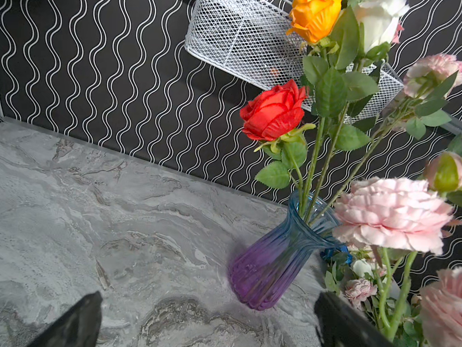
(1) how far left or right do the fingers have to go to be in line with the orange-red rose at pixel 272,114
Solution: Roughly 6.8 cm right.
(2) In camera terms, does the TCP go up or down to point at the orange-red rose at pixel 272,114?
Solution: The answer is up.
(3) How far should I advance the hand so its fingertips are level with the purple vase?
Solution: 23.1 cm from the fingertips.
